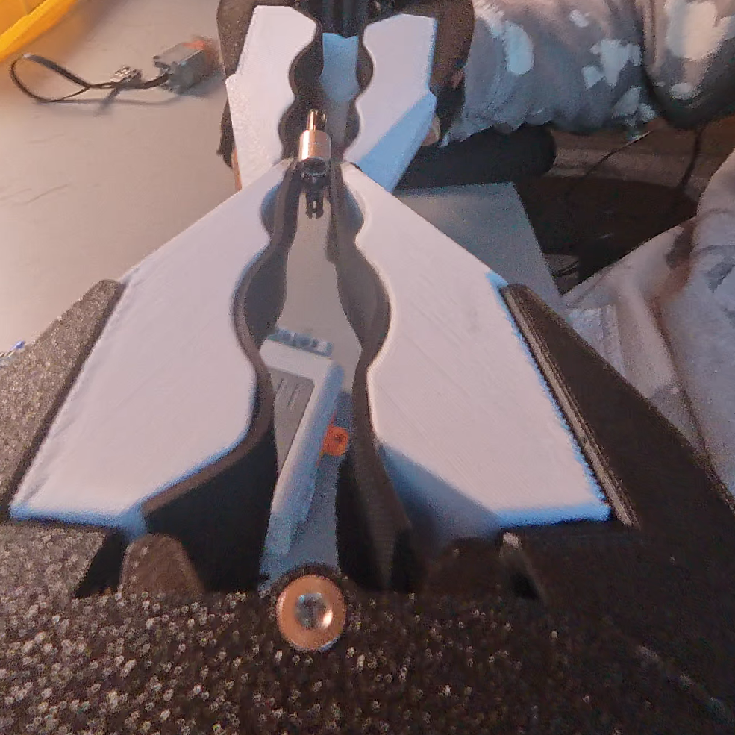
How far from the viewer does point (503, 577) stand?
6.6 cm

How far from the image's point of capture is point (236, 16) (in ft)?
0.63

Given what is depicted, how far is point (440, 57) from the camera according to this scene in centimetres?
18.7

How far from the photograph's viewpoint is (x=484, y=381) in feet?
0.27

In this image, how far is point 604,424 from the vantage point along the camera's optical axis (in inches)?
3.13

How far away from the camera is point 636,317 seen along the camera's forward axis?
0.31 meters

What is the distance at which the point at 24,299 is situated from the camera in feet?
0.92

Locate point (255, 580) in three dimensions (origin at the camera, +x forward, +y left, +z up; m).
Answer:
(0.218, 0.038, -0.066)

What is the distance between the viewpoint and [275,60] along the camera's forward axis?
182 mm

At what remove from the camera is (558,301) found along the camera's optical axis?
0.32 m

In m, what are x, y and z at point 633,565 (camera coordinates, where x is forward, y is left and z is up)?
(0.068, -0.026, -0.018)
